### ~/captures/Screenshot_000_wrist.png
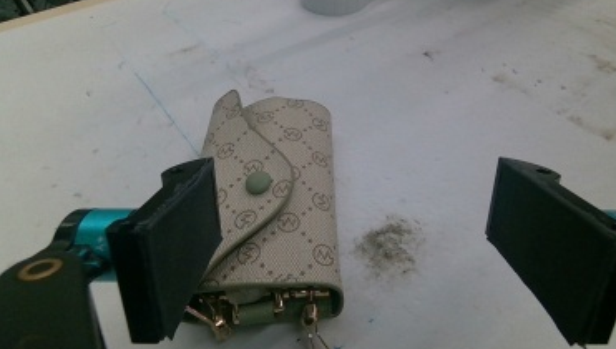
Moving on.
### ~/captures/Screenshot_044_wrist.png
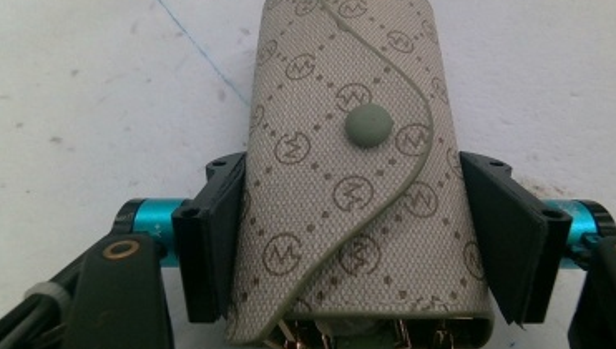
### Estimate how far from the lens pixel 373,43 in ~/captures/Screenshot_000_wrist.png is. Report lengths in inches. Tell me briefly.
I'd say 10.4 inches.

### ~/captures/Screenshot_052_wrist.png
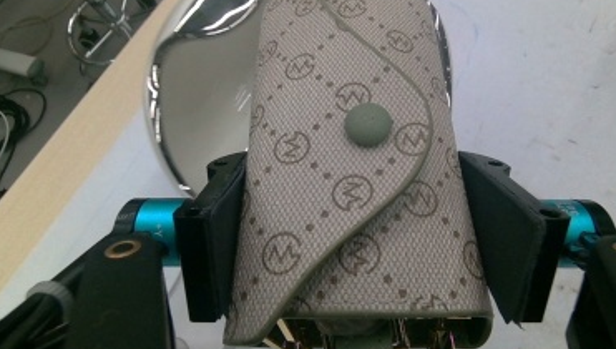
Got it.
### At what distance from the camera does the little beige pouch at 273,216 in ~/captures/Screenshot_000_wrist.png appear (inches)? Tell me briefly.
I'd estimate 5.3 inches.

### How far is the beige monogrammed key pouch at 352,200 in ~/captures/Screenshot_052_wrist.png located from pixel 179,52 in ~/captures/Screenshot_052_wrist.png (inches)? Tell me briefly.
Close to 4.2 inches.

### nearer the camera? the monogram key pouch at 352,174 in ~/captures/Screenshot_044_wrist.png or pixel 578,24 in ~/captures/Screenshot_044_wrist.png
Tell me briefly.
It's the monogram key pouch at 352,174 in ~/captures/Screenshot_044_wrist.png.

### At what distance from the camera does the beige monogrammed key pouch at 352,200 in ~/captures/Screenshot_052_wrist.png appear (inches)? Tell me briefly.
Looks like 2.6 inches.

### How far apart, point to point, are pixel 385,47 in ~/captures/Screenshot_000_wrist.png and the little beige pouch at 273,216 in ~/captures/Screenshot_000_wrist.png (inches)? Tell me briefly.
It comes to 7.1 inches.

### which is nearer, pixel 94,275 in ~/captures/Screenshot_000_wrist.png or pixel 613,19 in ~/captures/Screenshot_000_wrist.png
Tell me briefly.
Closer: pixel 94,275 in ~/captures/Screenshot_000_wrist.png

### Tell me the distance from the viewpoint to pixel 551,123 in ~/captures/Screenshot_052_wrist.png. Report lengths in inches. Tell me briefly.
The camera is 8.3 inches from pixel 551,123 in ~/captures/Screenshot_052_wrist.png.

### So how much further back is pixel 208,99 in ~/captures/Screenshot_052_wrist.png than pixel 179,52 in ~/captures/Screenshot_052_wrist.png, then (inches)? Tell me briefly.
1.1 inches.

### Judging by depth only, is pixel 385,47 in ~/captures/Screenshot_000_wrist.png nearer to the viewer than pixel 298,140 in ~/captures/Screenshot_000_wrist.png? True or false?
false

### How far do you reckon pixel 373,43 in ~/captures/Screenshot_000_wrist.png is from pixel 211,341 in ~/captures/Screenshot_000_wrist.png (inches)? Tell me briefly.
Approximately 8.7 inches.

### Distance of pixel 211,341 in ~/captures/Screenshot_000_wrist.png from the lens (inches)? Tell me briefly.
Estimated at 5.3 inches.

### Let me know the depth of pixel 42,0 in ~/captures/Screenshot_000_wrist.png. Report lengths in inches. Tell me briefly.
I'd estimate 50.1 inches.

